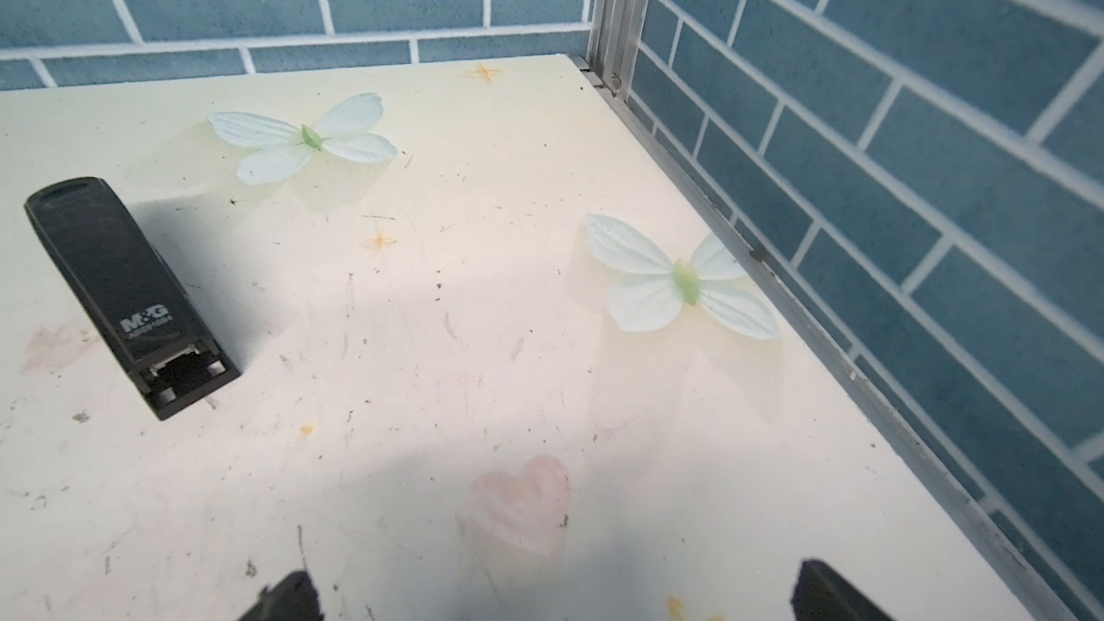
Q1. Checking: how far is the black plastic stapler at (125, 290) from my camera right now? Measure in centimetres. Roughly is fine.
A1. 18 cm.

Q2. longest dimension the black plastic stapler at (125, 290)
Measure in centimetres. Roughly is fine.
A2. 10 cm.

